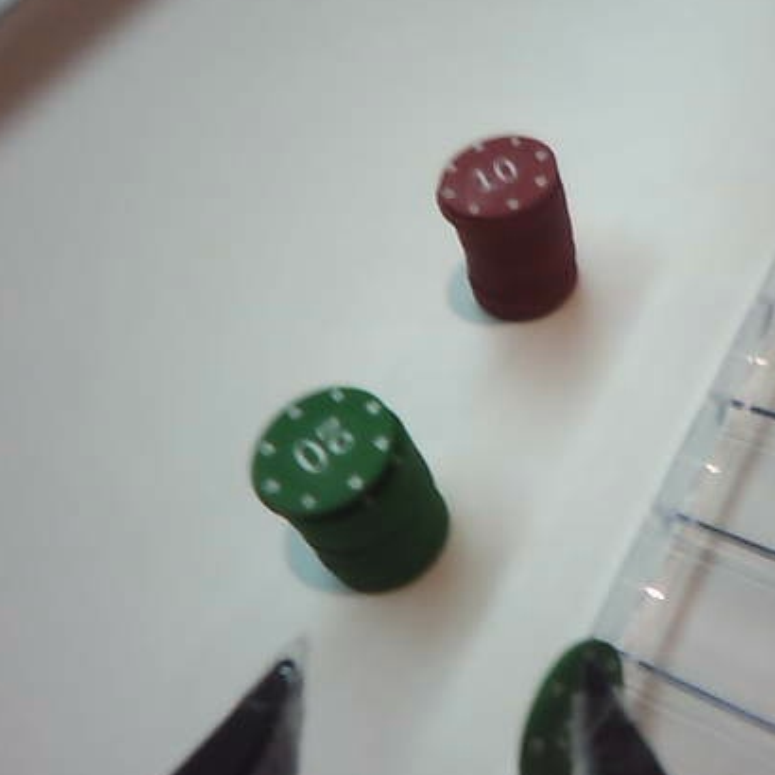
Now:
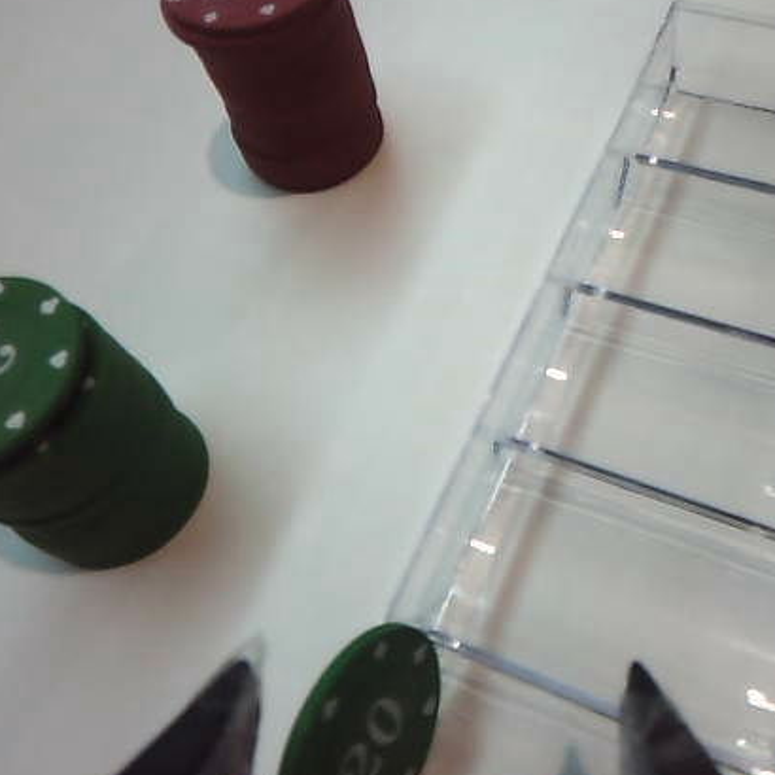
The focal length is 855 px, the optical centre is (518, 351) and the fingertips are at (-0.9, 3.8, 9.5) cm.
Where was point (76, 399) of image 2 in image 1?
[390, 471]
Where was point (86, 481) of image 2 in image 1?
[384, 526]
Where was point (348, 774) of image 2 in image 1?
[563, 741]
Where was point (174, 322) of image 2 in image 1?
[423, 416]
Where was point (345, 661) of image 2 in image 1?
[568, 657]
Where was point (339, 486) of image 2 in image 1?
[544, 543]
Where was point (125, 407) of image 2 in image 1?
[411, 478]
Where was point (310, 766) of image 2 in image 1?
[544, 727]
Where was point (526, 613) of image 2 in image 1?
[688, 646]
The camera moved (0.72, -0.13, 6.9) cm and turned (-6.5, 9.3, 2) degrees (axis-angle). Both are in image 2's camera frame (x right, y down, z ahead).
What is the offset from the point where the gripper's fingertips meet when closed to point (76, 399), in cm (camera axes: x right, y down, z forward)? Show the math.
Match in image 1: (390, 471)
Lens distortion: small
Without the rotation = (390, 471) rotated by (6.5, -9.3, -2) degrees = (248, 383)
Shift in x = 248 - 76 = 172 px
Pixels from centre = 248 - 518 = -270 px
Depth = (focal length * move right - pixels from centre * move ahead) / shift = (855 * 0.72 - (-270) * 6.9) / 172 = (615.6 - (-1863)) / 172 = 2478.6 / 172 = 14.4 cm
Right of the camera = (x - centre x) * depth / focal length = (76 - 518) * 14.4 / 855 = -7.4 cm
Down from the camera = (y - centre y) * depth / focal length = (399 - 351) * 14.4 / 855 = 0.8 cm
Offset = (right, down, depth) - fingertips = (-7.4, 0.8, 14.4) - (-0.9, 3.8, 9.5) = (-6.5, -3.0, 4.9) cm
If I closed now, would that point be between the fingertips? no
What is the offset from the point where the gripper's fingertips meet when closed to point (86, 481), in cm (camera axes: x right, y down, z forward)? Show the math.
Match in image 1: (384, 526)
Lens distortion: small
Without the rotation = (384, 526) rotated by (6.5, -9.3, -2) degrees = (245, 439)
Shift in x = 245 - 86 = 159 px
Pixels from centre = 245 - 518 = -273 px
Depth = (focal length * move right - pixels from centre * move ahead) / shift = (855 * 0.72 - (-273) * 6.9) / 159 = (615.6 - (-1883.7)) / 159 = 2499.3 / 159 = 15.7 cm
Right of the camera = (x - centre x) * depth / focal length = (86 - 518) * 15.7 / 855 = -7.9 cm
Down from the camera = (y - centre y) * depth / focal length = (481 - 351) * 15.7 / 855 = 2.4 cm
Offset = (right, down, depth) - fingertips = (-7.9, 2.4, 15.7) - (-0.9, 3.8, 9.5) = (-7.0, -1.4, 6.2) cm
If I closed now, would that point be between the fingertips? no
